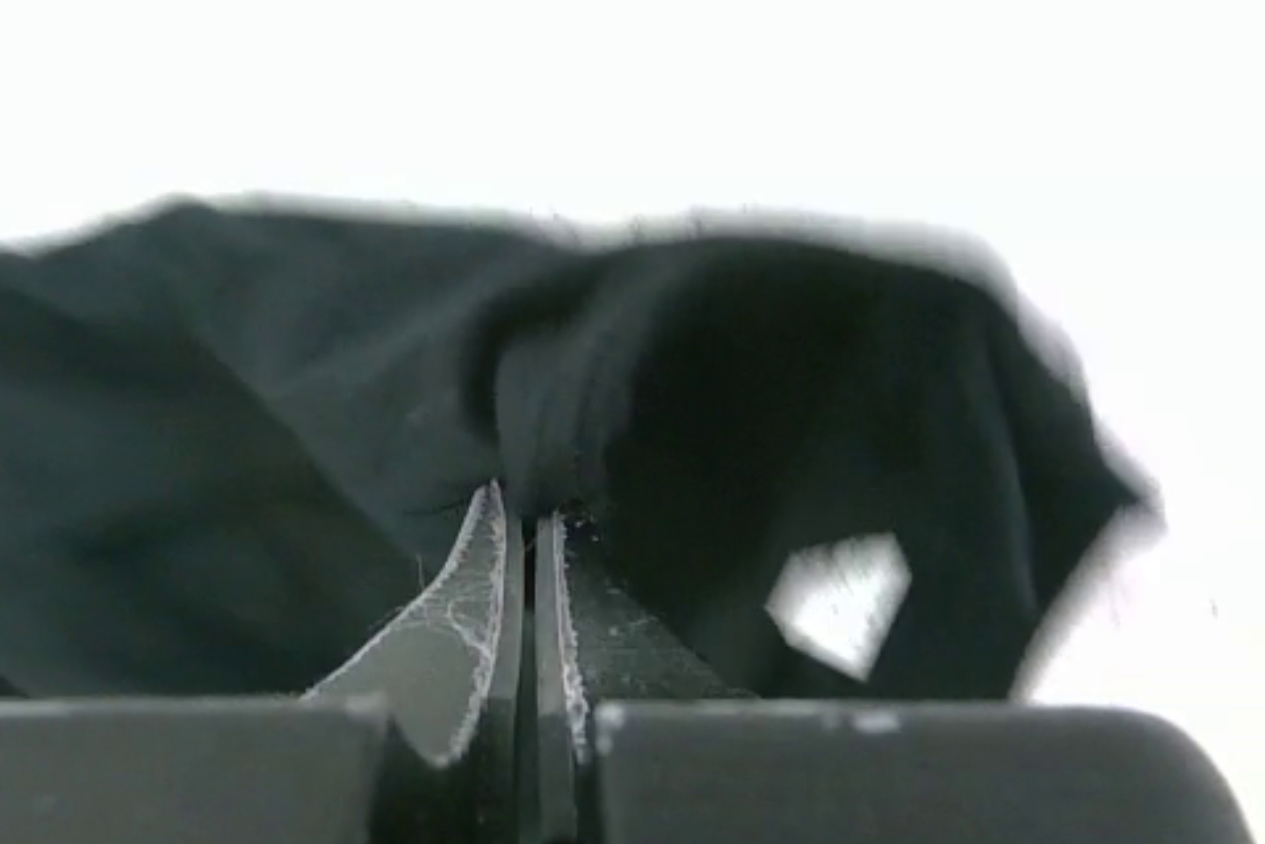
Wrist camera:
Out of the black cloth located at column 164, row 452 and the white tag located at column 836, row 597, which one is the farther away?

The black cloth sits farther back.

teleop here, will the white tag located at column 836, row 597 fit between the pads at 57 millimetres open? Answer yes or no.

yes

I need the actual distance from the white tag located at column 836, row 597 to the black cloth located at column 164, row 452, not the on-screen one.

~19.1 centimetres

